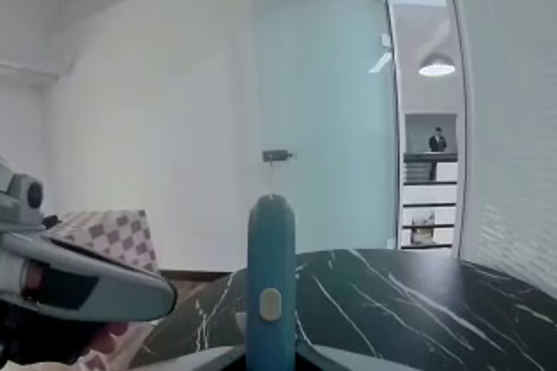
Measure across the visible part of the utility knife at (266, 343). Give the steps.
Real size ≈ 1.6 cm
Edges: (246, 343), (296, 343)
Size in pixels = 296 - 246 = 50 px
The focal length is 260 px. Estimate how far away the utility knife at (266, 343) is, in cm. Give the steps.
Distance from the camera = focal length * real size / size in pixels = 260 * 1.6 / 50 = 8.3 cm
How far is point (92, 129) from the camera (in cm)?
205.3
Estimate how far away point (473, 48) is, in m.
0.655
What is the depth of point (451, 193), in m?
2.056
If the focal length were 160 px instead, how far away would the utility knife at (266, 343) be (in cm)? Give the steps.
Distance from the camera = focal length * real size / size in pixels = 160 * 1.6 / 50 = 5.1 cm
